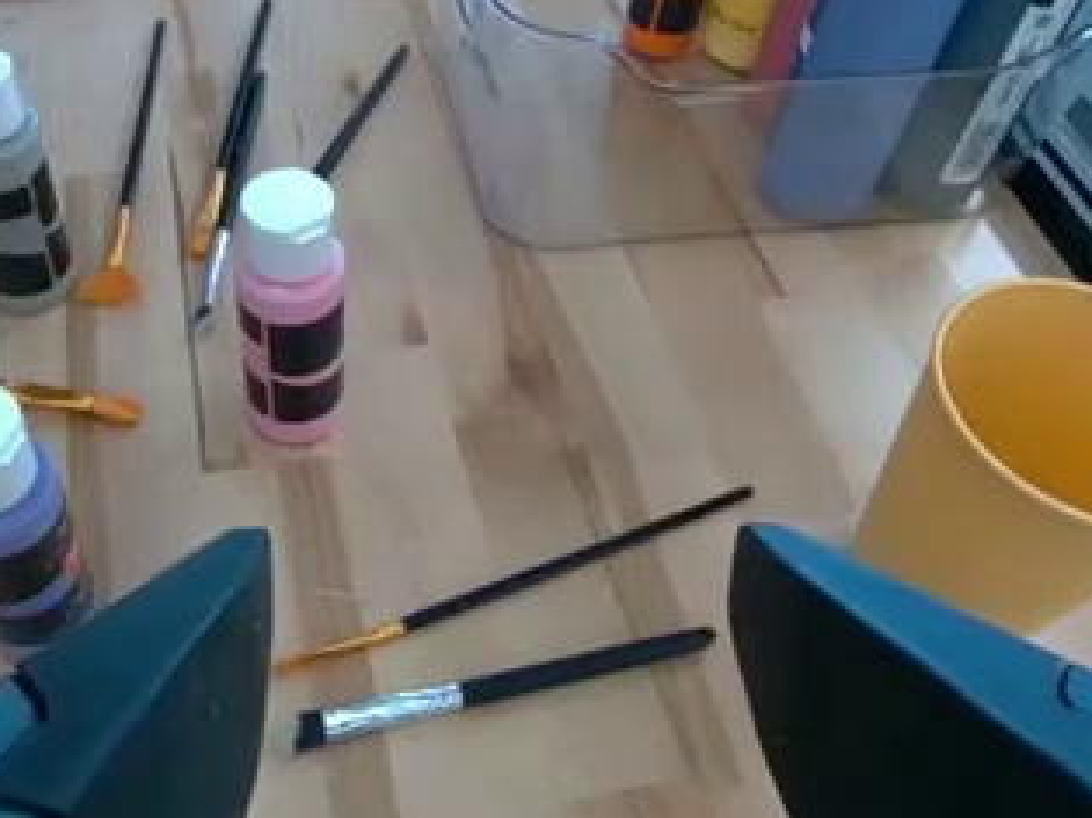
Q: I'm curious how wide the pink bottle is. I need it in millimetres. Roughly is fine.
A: 33
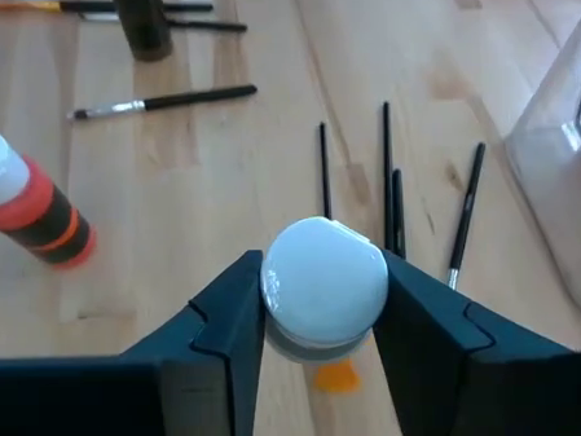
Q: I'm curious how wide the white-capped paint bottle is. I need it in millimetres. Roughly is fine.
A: 26
